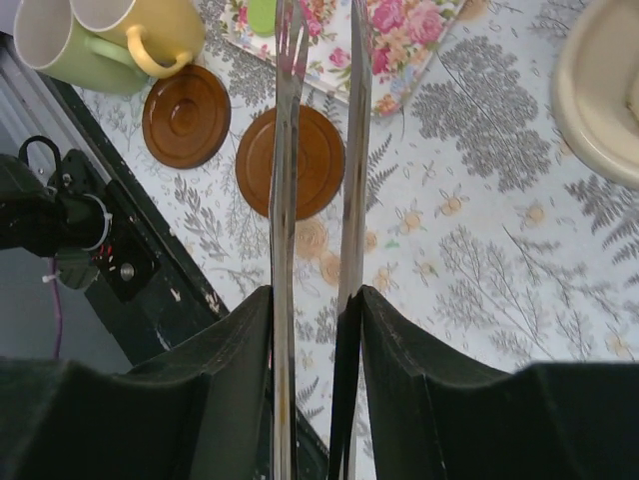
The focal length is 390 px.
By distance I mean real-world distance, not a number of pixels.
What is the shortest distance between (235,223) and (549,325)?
29.3 centimetres

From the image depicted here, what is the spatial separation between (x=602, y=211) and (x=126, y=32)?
40.8 cm

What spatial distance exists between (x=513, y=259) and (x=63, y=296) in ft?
1.697

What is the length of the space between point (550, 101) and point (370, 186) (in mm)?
152

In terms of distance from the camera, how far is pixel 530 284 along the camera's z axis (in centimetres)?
30.2

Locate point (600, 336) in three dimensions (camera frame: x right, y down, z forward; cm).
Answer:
(20.6, 6.8, 28.5)

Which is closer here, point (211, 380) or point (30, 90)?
point (211, 380)

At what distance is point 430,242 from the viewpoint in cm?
33.0

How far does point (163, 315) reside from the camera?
1.430 feet

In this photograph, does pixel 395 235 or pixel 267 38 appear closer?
pixel 395 235

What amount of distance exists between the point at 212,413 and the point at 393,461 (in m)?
0.040

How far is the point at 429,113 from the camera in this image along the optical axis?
33.0cm

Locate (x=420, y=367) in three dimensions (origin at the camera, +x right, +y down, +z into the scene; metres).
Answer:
(0.019, 0.023, 0.075)

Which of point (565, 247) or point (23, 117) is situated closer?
point (565, 247)

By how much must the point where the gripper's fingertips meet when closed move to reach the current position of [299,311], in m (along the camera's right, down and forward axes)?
(-0.018, 0.045, 0.224)

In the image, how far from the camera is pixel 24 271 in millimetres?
520

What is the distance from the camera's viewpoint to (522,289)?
0.999ft

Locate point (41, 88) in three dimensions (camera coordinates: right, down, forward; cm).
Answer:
(-37.1, -20.7, 51.7)

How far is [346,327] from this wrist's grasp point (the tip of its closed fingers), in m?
0.020

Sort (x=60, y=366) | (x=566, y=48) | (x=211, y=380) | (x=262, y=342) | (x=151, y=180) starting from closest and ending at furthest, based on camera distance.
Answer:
1. (x=60, y=366)
2. (x=211, y=380)
3. (x=262, y=342)
4. (x=566, y=48)
5. (x=151, y=180)

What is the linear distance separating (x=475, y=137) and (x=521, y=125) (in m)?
0.034

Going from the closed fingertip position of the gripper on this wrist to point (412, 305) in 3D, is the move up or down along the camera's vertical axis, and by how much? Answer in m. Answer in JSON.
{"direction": "down", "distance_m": 0.033}

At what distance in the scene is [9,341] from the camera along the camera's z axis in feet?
1.747

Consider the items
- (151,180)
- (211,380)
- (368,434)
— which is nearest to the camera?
(211,380)

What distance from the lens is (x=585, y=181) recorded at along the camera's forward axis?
0.948 feet

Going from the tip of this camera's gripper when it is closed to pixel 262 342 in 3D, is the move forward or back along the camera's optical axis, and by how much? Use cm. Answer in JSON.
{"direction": "back", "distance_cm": 3.7}

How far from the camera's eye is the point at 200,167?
1.365 ft
